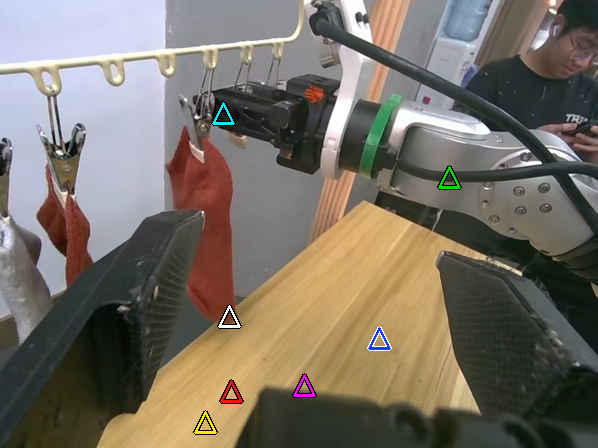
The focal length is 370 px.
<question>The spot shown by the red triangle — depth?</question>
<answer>Roughly 33.6 cm from the viewpoint.</answer>
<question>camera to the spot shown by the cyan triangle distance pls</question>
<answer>The camera is 24.5 cm from the spot shown by the cyan triangle.</answer>
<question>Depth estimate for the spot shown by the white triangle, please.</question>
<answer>That's 36.6 cm.</answer>
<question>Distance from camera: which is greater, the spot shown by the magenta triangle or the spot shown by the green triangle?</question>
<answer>My answer is the spot shown by the magenta triangle.</answer>
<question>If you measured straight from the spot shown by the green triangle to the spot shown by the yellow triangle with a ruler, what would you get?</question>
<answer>About 27.1 cm apart.</answer>
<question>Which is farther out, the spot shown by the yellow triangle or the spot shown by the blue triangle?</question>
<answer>The spot shown by the blue triangle is the more distant one.</answer>
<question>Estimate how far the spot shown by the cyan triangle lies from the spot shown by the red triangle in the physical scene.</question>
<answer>About 24.4 cm.</answer>
